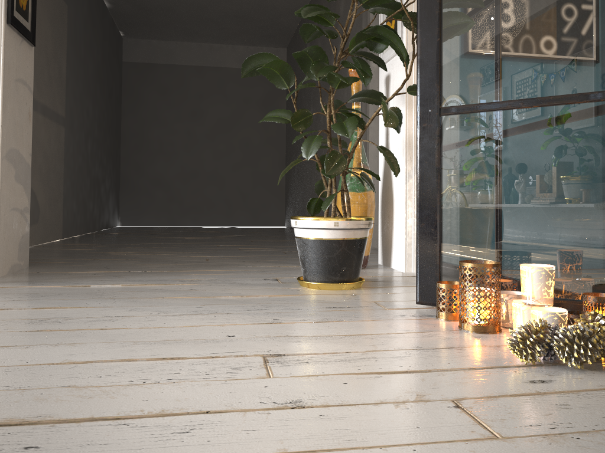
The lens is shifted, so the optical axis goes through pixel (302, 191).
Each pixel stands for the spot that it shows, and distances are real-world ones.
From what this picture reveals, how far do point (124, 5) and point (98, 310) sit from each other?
6.24m

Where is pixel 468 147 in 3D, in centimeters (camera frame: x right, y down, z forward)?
(54, -14, 169)

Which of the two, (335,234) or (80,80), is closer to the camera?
(335,234)

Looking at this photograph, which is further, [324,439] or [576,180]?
[576,180]

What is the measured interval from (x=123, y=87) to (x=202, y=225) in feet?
8.29

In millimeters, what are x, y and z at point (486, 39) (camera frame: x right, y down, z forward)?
(587, -483, 1668)

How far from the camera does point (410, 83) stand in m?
2.75

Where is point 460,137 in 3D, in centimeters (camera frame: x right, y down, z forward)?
(52, -17, 171)

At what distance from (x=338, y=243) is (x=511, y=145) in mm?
782

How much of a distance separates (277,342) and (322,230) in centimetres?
85

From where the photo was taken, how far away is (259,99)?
868 cm

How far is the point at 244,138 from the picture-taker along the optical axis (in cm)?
862

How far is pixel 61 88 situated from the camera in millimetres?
4932

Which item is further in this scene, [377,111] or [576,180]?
[377,111]

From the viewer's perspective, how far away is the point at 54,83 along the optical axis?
4.70 metres

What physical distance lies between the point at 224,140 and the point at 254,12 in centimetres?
222

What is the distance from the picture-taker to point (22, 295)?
193 centimetres

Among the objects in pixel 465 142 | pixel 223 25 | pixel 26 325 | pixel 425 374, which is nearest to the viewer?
pixel 425 374

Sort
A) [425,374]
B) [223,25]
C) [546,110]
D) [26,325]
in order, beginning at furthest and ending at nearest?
[223,25] → [546,110] → [26,325] → [425,374]

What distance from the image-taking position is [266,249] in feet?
13.5

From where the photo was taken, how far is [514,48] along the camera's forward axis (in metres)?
1.62

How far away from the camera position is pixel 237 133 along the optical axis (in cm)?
860

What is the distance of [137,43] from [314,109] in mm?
3668
